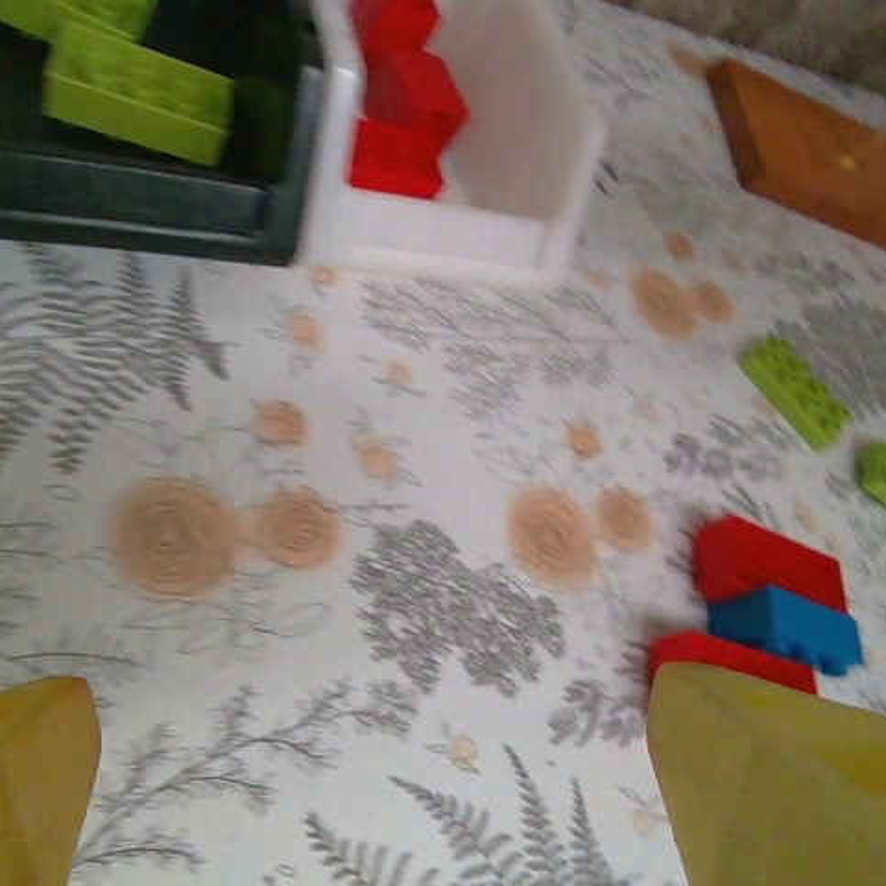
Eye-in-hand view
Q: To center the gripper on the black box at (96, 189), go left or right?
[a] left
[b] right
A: a
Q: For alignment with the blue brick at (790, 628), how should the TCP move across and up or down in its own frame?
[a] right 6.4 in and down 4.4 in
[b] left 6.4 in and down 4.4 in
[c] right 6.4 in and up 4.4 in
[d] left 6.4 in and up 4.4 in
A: a
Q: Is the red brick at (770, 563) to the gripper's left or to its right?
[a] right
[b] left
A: a
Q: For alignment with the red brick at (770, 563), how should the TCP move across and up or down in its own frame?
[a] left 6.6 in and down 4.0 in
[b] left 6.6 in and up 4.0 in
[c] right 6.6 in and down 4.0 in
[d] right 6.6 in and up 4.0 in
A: c
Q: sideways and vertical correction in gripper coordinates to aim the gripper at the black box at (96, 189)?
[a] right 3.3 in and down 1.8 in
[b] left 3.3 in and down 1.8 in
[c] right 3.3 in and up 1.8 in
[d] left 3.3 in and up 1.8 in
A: d
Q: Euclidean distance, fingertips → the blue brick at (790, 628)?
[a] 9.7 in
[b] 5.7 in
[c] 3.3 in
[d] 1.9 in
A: a
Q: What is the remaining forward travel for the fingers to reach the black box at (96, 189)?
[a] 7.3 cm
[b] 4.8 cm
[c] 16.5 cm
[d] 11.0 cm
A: c
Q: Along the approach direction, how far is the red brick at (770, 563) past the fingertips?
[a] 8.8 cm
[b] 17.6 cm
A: b
